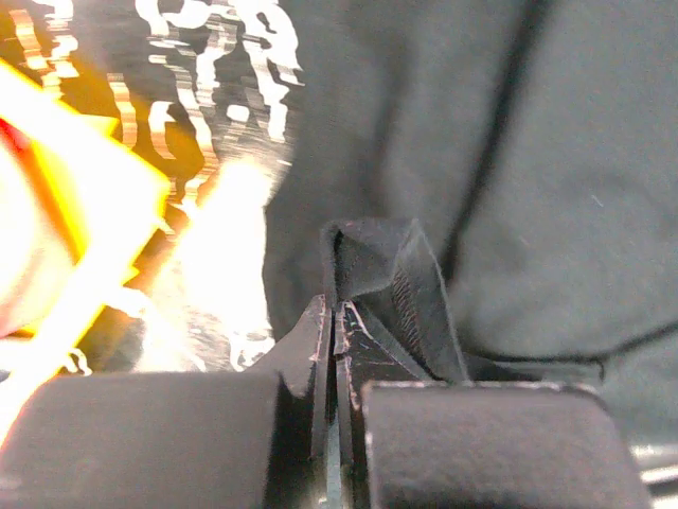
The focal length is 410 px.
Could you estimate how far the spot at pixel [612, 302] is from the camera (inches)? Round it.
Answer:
In this image, the depth of the spot at pixel [612, 302] is roughly 9 inches.
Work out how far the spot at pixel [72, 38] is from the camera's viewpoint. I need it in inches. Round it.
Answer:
In this image, the depth of the spot at pixel [72, 38] is roughly 8 inches.
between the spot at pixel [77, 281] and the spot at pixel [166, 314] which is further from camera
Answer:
Of the spot at pixel [77, 281] and the spot at pixel [166, 314], the one sitting further away is the spot at pixel [166, 314].
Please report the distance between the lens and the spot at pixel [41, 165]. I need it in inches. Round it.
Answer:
The spot at pixel [41, 165] appears at a camera distance of 8 inches.
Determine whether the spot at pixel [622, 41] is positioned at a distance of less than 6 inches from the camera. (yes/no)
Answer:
No
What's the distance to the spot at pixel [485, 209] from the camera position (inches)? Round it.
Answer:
In this image, the depth of the spot at pixel [485, 209] is roughly 9 inches.
